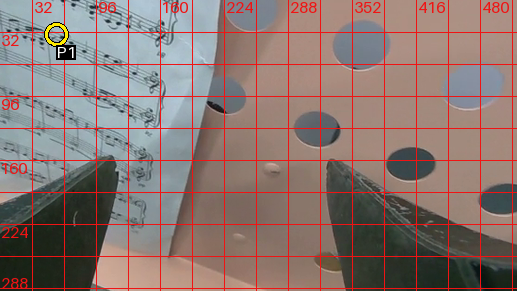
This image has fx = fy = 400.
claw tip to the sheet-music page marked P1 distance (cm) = 9.1
